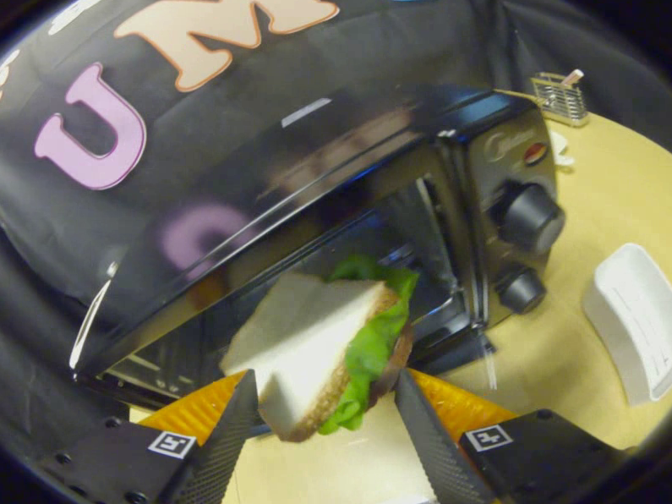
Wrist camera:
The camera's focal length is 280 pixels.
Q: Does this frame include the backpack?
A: no
